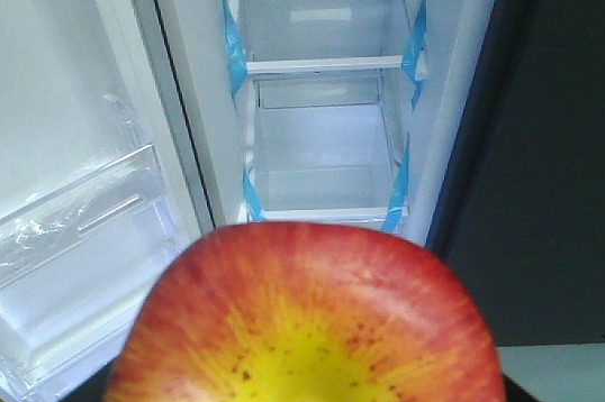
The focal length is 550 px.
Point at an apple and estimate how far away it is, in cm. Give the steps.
Location: (303, 359)
Endpoints: (109, 380), (502, 380)
Apparent span = 502 - 109 = 393 px
Actual span ≈ 6.2 cm
Distance from the camera = focal length × actual span / apparent span = 550 × 6.2 / 393 = 8.7 cm
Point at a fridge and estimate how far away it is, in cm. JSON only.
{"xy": [327, 147], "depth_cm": 131.0}
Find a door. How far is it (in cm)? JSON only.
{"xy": [36, 112], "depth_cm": 55.1}
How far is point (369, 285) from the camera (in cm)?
9.0
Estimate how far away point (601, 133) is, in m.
0.705
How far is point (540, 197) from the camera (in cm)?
80.7
